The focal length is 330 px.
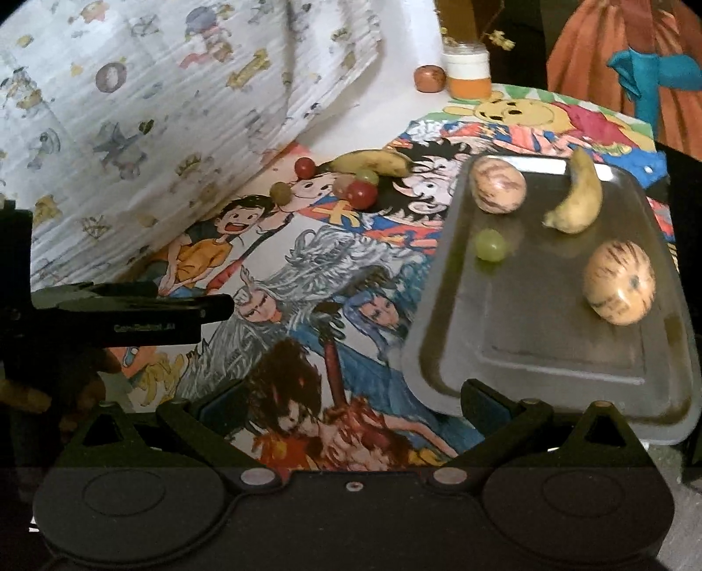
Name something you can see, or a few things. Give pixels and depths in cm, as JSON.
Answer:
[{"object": "small banana", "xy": [577, 198], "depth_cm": 22.1}, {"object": "green grape", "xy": [492, 245], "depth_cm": 23.2}, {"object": "grey metal tray", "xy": [549, 352], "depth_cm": 18.2}]

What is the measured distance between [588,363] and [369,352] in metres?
0.15

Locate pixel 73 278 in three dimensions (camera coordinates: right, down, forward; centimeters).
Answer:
(-32.5, -2.7, 27.5)

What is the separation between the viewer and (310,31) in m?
0.36

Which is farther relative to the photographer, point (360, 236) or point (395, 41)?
point (395, 41)

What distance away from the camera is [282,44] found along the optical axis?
0.33 metres

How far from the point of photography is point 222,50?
281 millimetres

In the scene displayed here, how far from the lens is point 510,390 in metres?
0.17

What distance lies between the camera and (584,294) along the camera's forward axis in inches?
7.82

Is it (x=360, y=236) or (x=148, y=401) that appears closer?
(x=148, y=401)

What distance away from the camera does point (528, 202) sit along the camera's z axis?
278mm

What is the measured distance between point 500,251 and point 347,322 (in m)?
0.13

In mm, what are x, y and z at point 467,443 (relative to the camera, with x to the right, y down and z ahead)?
(63, 79, 164)

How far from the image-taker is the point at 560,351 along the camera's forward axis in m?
0.18

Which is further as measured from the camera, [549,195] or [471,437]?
[549,195]

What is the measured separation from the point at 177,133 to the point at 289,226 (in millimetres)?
179

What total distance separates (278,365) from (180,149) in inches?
10.97

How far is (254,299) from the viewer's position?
0.28 meters
